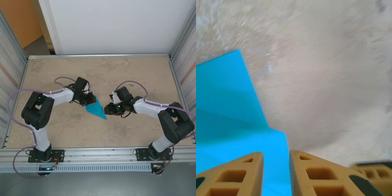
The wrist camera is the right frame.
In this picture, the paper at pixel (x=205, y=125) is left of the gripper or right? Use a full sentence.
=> The side of the gripper that the paper at pixel (x=205, y=125) is on is the left.
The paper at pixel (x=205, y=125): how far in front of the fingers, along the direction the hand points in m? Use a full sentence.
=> Moving straight along its axis, the tool tip reaches the level of the paper at pixel (x=205, y=125) after 0.029 m.
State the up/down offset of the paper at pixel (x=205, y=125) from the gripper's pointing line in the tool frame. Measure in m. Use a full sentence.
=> In the eye-in-hand camera, the up/down gap between the gripper's aim and the paper at pixel (x=205, y=125) is 0.002 m up.
